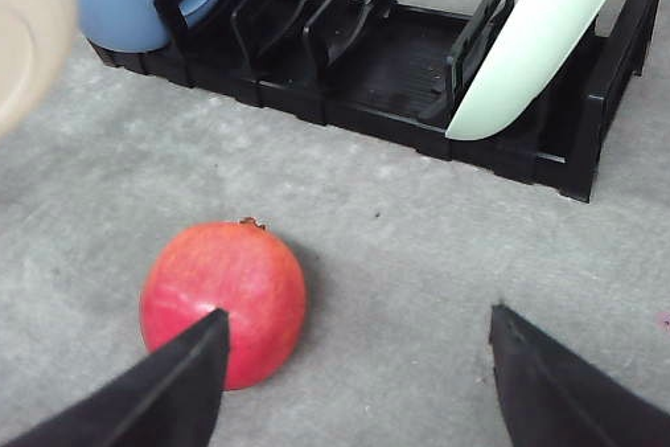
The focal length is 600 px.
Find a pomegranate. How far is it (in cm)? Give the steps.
Position in the image: (233, 267)
Endpoints: (157, 262), (299, 334)
Size in the image = sqrt((299 - 157)^2 + (334 - 262)^2) = 159 px
Real size: about 7.5 cm
Distance = focal length * real size / size in the image = 600 * 7.5 / 159 = 28.3 cm
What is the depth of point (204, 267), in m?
0.268
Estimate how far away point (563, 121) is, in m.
0.326
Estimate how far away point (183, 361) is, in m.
0.100
